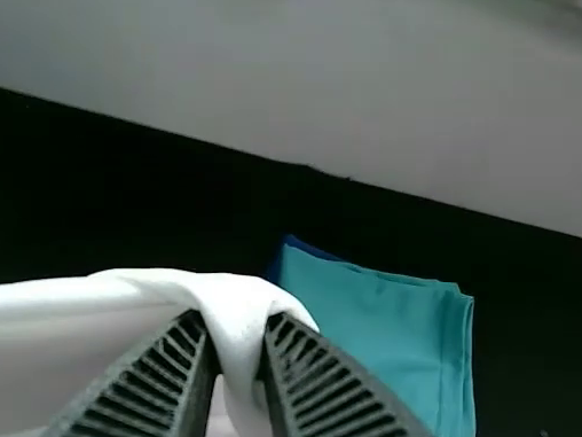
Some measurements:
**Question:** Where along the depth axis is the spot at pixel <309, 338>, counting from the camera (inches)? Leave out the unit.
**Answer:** 4

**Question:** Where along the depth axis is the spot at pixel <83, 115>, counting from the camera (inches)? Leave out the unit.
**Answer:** 20

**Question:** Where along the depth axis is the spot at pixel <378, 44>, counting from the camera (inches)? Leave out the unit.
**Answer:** 16

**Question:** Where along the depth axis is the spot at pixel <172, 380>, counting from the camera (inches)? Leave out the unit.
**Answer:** 4

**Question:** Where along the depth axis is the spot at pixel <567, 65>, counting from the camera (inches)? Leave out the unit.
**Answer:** 16

